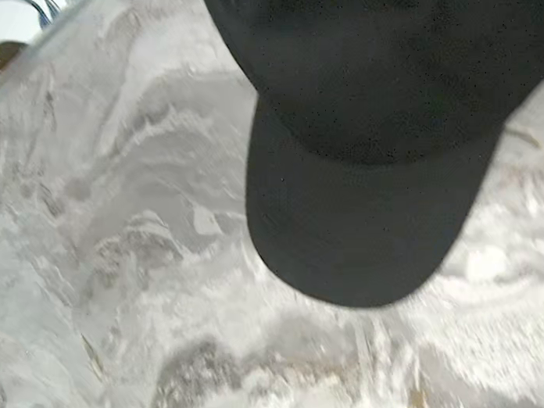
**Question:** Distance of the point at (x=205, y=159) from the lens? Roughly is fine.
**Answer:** 17 in

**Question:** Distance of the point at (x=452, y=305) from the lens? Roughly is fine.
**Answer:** 10 in

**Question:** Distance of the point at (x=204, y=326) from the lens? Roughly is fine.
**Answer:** 16 in

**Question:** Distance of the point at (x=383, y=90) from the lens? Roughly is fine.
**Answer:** 9 in

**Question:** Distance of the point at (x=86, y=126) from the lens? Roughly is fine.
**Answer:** 22 in

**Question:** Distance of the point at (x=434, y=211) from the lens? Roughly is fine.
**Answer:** 11 in

